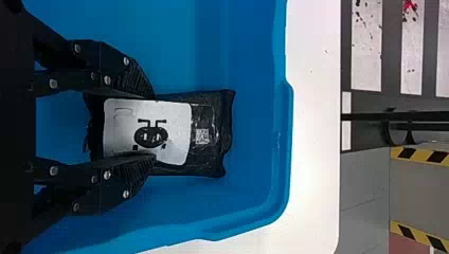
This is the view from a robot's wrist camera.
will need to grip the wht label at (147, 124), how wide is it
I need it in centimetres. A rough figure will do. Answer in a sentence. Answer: The real width of the wht label at (147, 124) is roughly 4 centimetres.
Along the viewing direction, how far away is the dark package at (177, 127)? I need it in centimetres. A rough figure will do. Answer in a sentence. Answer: In camera coordinates, the dark package at (177, 127) has a depth of 19 centimetres.
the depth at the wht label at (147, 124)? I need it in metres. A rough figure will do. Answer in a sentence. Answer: The camera sees the wht label at (147, 124) at a depth of 0.18 metres.
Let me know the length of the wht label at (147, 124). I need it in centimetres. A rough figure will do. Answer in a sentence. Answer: Judging from the image, the wht label at (147, 124) is about 7 centimetres long.
